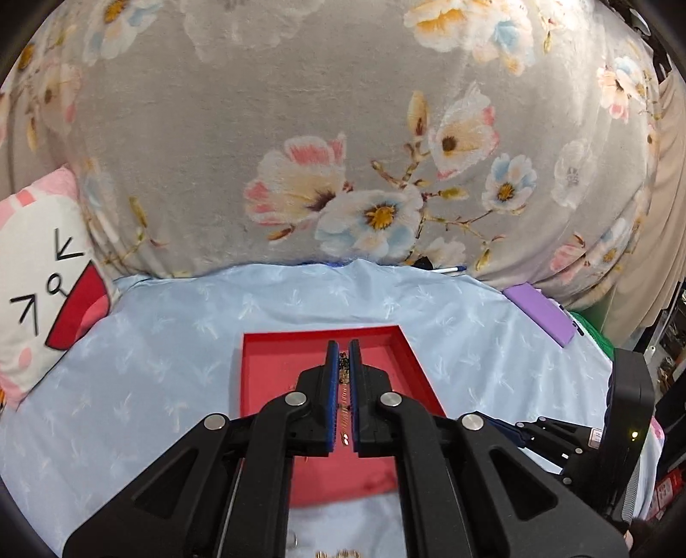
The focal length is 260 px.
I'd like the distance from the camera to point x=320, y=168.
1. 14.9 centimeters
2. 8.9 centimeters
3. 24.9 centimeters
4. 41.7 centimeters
4.
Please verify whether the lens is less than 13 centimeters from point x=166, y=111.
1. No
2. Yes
1.
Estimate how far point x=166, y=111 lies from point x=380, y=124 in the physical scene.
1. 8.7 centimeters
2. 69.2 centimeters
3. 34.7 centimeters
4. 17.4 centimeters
3.
